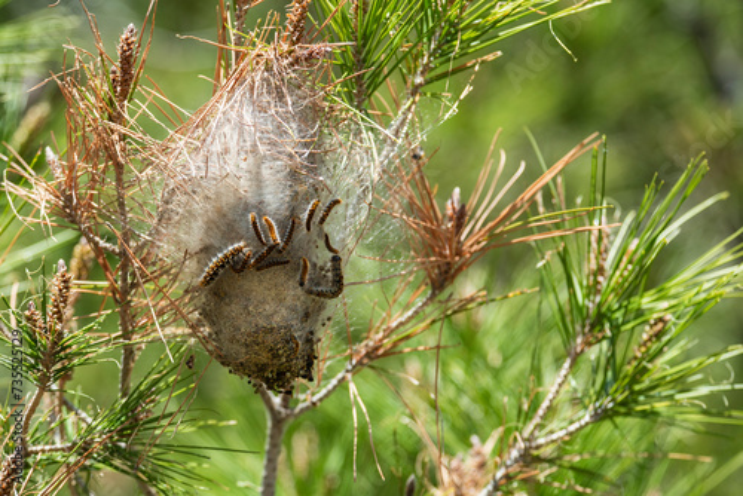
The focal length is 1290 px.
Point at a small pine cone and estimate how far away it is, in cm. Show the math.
Pixel: (60, 294)
Edges: (55, 327), (63, 262)
Size in the image = sqrt((63 - 55)**2 + (327 - 262)**2) = 65 px
True size ~ 3.6 cm
Distance = focal length * true size / size in the image = 1290 * 3.6 / 65 = 71.4 cm
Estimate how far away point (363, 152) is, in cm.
74.4
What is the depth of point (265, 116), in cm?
72.6
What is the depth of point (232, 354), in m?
0.729
